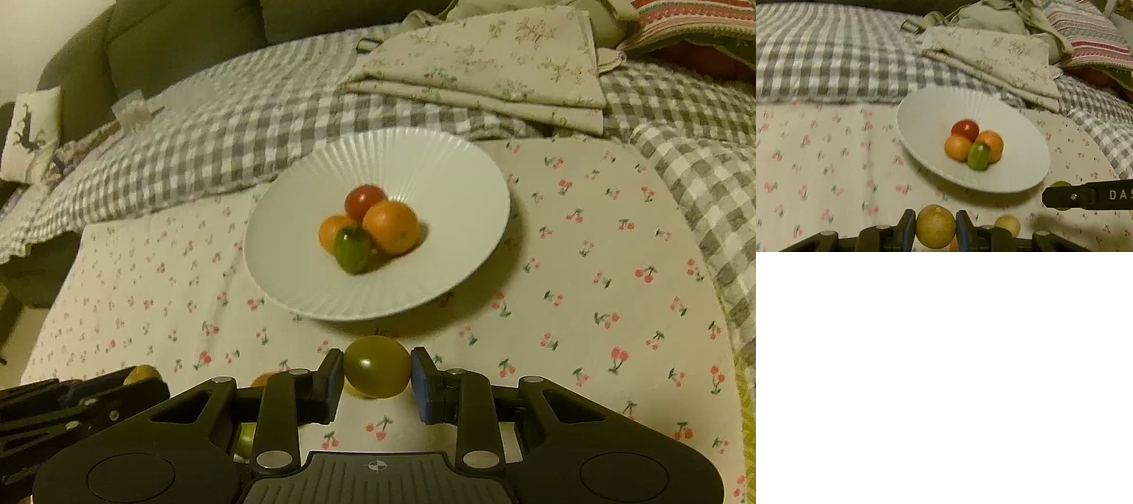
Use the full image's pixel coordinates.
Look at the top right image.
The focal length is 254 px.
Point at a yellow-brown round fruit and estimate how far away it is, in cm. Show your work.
Pixel: (935, 227)
Edge pixels: (936, 205), (936, 249)
Size in pixels = 249 − 205 = 44 px
Physical size ≈ 2.7 cm
Distance = focal length × physical size / size in pixels = 254 × 2.7 / 44 = 15.6 cm
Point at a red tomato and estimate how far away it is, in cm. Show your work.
Pixel: (965, 129)
Edge pixels: (955, 124), (978, 133)
Size in pixels = √((978 − 955)² + (133 − 124)²) = 25 px
Physical size ≈ 3.4 cm
Distance = focal length × physical size / size in pixels = 254 × 3.4 / 25 = 34.5 cm
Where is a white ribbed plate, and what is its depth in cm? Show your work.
Pixel: (1021, 172)
Edge pixels: (897, 110), (1048, 169)
Size in pixels = √((1048 − 897)² + (169 − 110)²) = 162 px
Physical size ≈ 20.8 cm
Distance = focal length × physical size / size in pixels = 254 × 20.8 / 162 = 32.6 cm
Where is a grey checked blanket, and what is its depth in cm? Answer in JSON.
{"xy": [786, 53], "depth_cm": 33.1}
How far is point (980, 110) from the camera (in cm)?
39.2
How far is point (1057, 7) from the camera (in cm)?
58.6
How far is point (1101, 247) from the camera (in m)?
0.268
